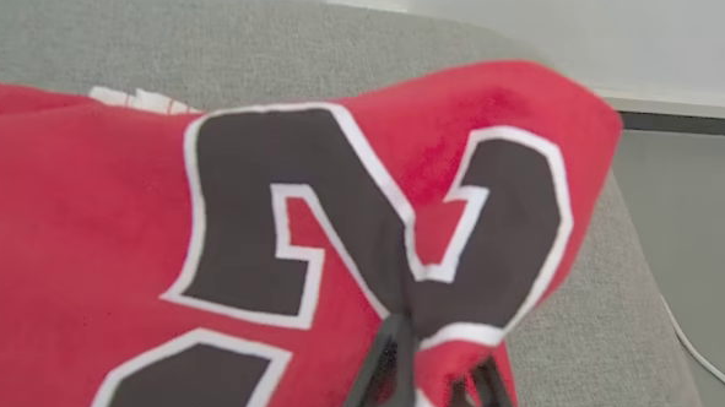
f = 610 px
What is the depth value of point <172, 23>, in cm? 31.8
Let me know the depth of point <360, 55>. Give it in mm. 344
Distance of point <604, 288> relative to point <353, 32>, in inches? 7.9
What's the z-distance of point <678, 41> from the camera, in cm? 67.6
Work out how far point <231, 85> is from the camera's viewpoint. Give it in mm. 298
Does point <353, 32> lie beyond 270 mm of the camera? Yes
